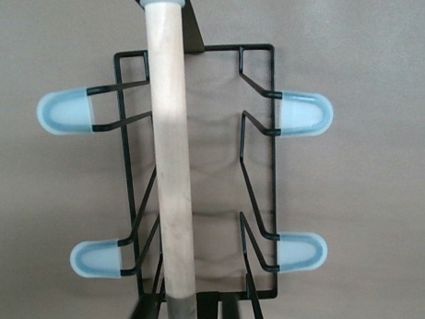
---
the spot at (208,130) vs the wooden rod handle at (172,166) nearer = the wooden rod handle at (172,166)
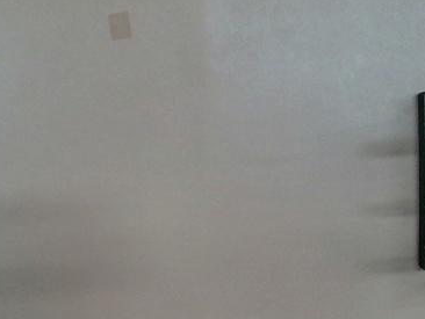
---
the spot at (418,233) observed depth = 601 millimeters
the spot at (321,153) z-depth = 580 millimeters
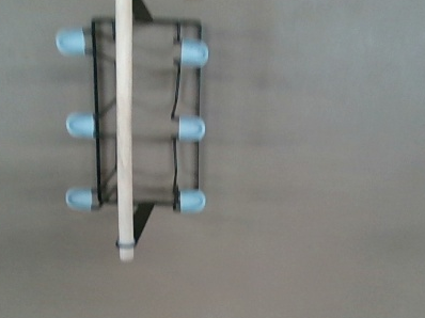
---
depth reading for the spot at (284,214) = 558 millimeters
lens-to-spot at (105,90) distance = 527 millimeters
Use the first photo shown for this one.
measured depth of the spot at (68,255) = 340 millimeters
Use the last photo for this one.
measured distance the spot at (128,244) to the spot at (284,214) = 256 millimeters
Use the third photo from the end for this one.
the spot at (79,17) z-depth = 302 millimeters
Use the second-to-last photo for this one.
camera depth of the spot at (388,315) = 609 millimeters
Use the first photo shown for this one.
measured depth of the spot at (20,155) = 324 millimeters
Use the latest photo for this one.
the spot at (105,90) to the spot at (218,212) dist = 214 millimeters
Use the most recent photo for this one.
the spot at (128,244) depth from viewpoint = 370 millimeters
